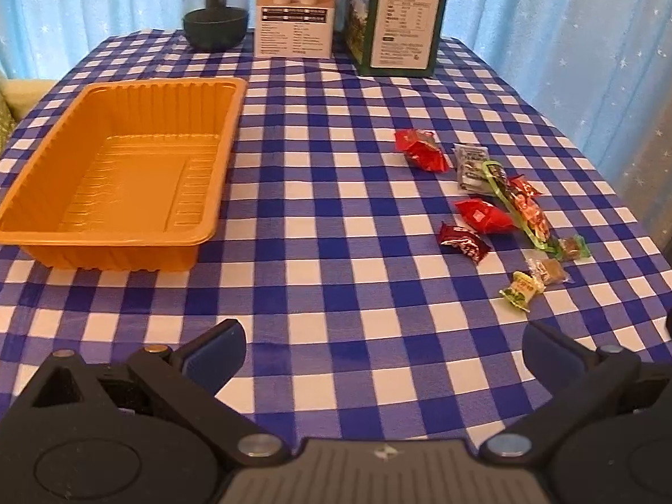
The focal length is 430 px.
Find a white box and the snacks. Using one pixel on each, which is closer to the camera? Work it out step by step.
White box: at (297, 11), depth ≈ 63.8 cm
Snacks: at (496, 216), depth ≈ 39.7 cm
Depths: 39.7 < 63.8
Answer: snacks
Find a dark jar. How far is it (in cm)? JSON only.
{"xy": [215, 5], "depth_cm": 65.5}
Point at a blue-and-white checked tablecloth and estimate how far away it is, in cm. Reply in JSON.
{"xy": [339, 224], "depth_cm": 40.2}
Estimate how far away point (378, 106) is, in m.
0.58
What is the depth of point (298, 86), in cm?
59.9
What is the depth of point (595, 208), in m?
0.48
